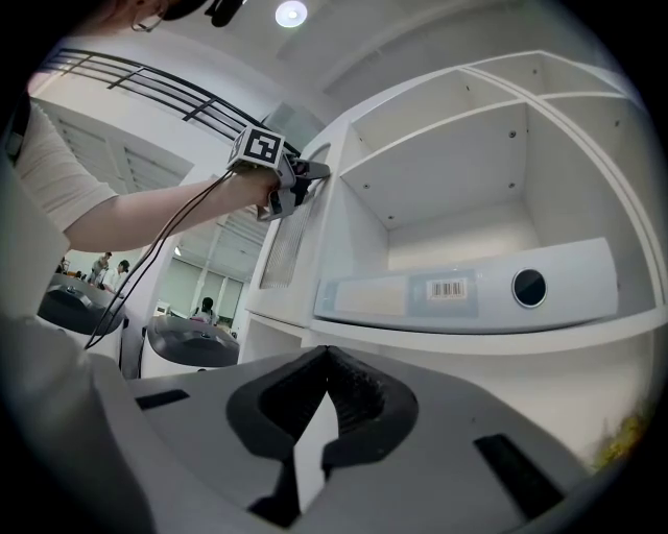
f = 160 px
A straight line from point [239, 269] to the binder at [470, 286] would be 541.6 cm long.
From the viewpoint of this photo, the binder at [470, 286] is 10.0 cm away.
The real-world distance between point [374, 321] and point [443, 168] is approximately 32.2 cm.
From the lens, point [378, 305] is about 15.6 cm away.
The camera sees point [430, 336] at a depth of 11.3 cm.
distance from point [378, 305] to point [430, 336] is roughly 5.8 cm
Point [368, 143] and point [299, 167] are 38.7 cm apart.
